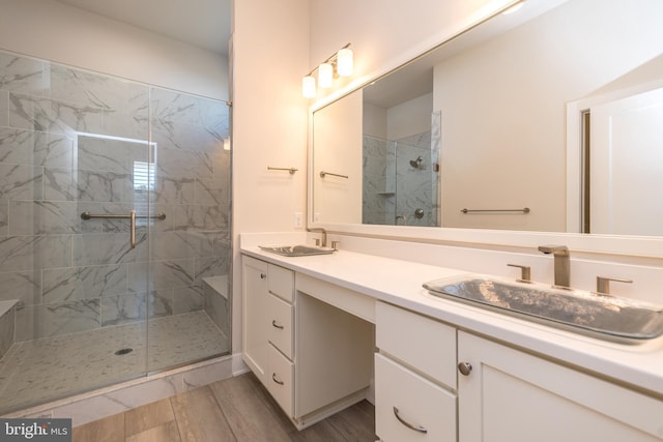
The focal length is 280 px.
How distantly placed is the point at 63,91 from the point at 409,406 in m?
2.96

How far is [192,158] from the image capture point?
2535mm

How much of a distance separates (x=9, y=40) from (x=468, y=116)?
3.21 m

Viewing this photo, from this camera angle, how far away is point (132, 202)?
2305 millimetres

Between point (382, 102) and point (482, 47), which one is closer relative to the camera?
point (482, 47)

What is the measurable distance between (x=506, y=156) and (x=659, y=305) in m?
0.65

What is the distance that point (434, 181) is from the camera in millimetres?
1389

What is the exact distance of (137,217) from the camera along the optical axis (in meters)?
2.26

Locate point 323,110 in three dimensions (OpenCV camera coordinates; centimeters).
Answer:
(-6, -83, 212)

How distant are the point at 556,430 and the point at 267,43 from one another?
2457mm

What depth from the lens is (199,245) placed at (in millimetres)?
2521

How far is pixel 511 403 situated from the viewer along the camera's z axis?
577 mm

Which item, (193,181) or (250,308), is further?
(193,181)

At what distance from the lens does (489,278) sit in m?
1.03

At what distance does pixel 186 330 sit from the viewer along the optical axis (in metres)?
2.24

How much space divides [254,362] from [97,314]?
1.53 m

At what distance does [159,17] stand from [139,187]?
1.53 m

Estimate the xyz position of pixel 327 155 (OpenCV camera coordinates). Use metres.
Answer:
(-0.03, -0.49, 2.11)

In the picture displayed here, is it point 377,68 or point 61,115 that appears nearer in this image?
point 377,68

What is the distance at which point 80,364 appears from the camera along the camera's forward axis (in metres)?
1.78

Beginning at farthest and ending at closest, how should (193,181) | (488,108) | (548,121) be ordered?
(193,181) > (488,108) > (548,121)

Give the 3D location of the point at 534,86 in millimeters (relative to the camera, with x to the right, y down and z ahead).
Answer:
(747, -497, 1045)

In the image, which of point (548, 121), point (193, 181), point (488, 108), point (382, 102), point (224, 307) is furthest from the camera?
point (193, 181)
